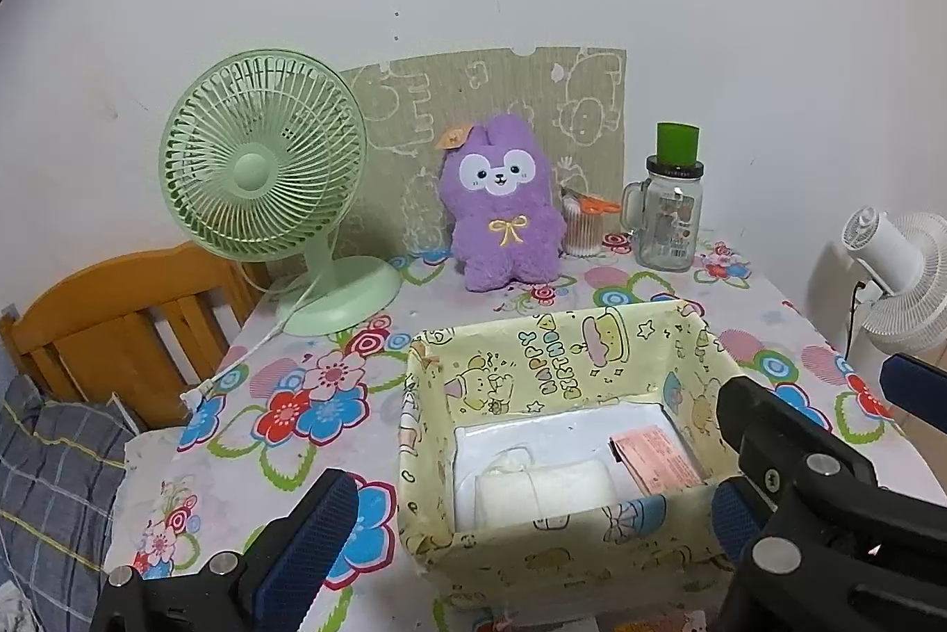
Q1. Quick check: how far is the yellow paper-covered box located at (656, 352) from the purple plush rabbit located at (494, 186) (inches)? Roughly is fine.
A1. Just about 11 inches.

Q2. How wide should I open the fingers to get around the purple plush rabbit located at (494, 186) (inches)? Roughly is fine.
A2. 5 inches, roughly.

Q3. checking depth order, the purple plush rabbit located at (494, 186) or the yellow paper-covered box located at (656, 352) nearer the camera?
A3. the yellow paper-covered box

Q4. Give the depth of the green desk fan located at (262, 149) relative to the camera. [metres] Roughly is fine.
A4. Maybe 0.28 metres.

